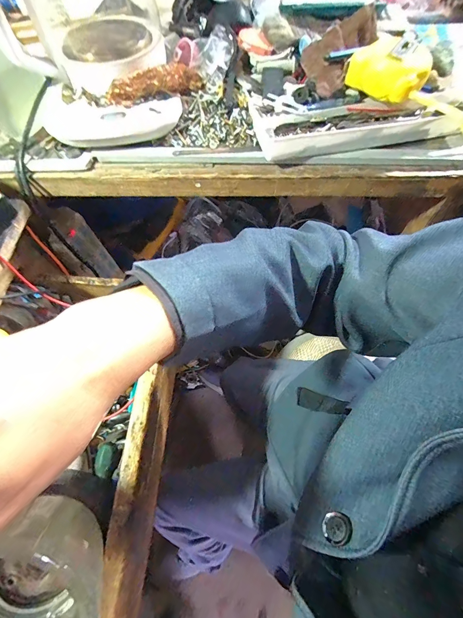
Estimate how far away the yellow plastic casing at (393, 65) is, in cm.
35.8
